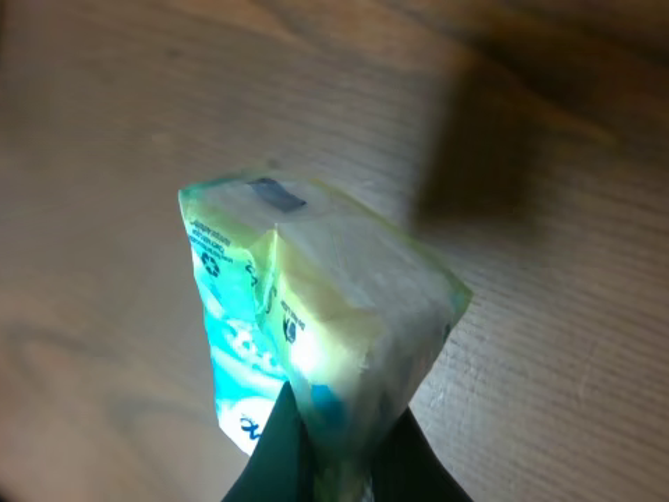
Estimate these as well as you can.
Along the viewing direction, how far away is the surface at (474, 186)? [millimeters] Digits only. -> 152
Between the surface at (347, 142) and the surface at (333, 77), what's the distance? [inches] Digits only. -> 0.9
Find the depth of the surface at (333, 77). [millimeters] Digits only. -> 160
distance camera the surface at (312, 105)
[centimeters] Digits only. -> 16.6
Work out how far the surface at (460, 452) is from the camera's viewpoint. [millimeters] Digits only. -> 182
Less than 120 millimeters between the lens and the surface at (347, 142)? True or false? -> false
